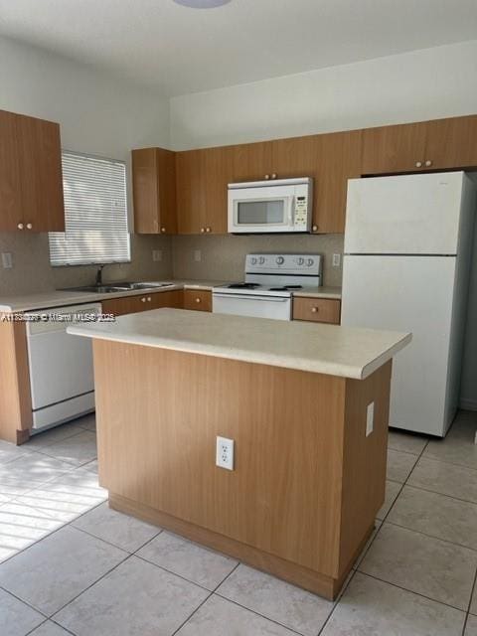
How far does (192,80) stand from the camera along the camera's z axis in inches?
163

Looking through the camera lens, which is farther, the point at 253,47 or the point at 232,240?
the point at 232,240

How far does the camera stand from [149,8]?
2.81 m

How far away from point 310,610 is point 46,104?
3.71 meters

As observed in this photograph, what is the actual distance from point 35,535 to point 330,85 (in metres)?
3.83

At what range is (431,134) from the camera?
3113 millimetres

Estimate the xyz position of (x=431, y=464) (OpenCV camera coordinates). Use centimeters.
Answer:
(115, 88, 273)

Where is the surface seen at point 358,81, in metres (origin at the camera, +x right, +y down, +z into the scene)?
(0.98, -1.93, 3.74)

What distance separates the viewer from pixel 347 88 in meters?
3.79

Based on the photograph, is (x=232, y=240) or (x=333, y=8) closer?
(x=333, y=8)

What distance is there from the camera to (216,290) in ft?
12.9

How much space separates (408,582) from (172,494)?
1.00 metres

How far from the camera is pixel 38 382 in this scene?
118 inches

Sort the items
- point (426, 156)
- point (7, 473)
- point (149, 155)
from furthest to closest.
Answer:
point (149, 155), point (426, 156), point (7, 473)

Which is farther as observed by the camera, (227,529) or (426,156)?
(426,156)

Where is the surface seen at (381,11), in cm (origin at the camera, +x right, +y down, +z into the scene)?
(89, -191, 285)

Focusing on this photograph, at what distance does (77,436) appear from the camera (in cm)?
311

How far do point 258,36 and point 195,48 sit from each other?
502 millimetres

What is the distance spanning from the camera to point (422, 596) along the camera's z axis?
1702mm

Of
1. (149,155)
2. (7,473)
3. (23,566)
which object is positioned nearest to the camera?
(23,566)

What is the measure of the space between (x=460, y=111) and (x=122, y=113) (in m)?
2.85

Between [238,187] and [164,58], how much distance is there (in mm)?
1139

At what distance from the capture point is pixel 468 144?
302cm
